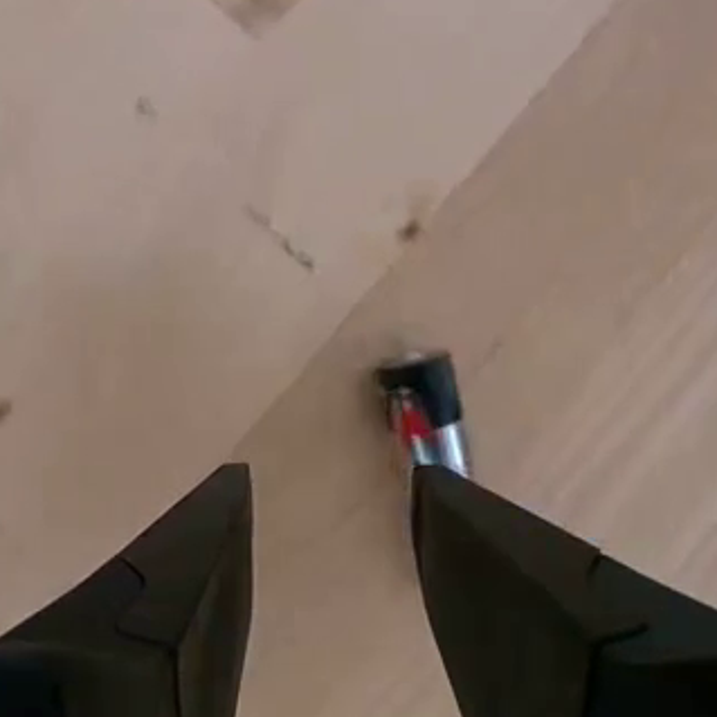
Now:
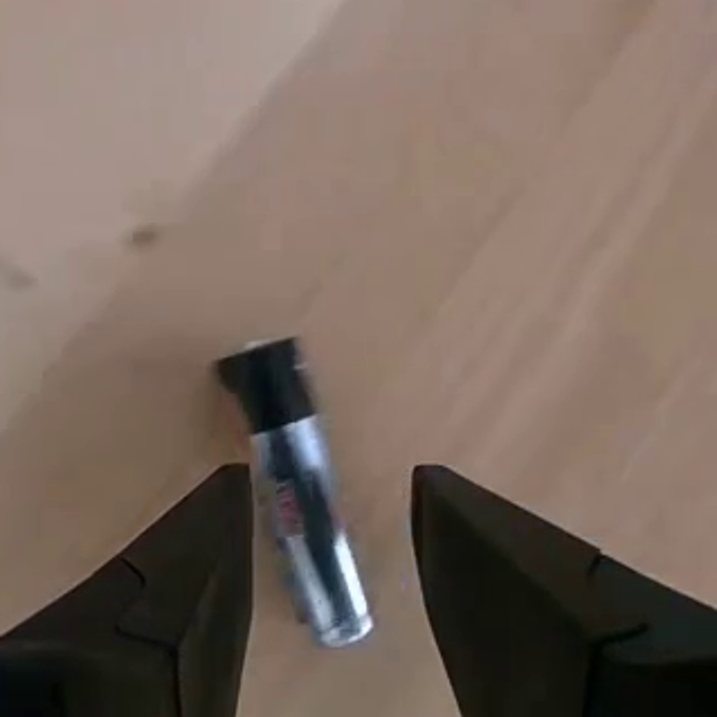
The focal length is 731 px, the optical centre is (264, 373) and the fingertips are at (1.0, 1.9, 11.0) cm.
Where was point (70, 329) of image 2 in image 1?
[342, 310]
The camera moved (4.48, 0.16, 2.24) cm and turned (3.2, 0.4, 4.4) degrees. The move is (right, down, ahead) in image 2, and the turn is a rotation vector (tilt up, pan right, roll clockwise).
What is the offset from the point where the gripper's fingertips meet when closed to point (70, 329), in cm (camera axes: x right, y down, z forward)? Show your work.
Match in image 1: (342, 310)
Lens distortion: small
Corrected for the turn = (342, 310) rotated by (-3.2, -0.4, -4.4) degrees = (333, 345)
Parallax in x = 333 - 70 = 263 px
Pixels from centre = 333 - 264 = 69 px
Depth = (focal length * move right - pixels from centre * move ahead) / parallax = (731 * 4.48 - 69 * 2.24) / 263 = (3274.88 - 154.56) / 263 = 3120.32 / 263 = 11.9 cm
Right of the camera = (x - centre x) * depth / focal length = (70 - 264) * 11.9 / 731 = -3.2 cm
Down from the camera = (y - centre y) * depth / focal length = (329 - 373) * 11.9 / 731 = -0.7 cm
From the fingertips = (right, down, depth) - fingertips = (-3.2, -0.7, 11.9) - (1.0, 1.9, 11.0) = (-4.2, -2.6, 0.9) cm
If I closed now, would that point be between the fingertips? no
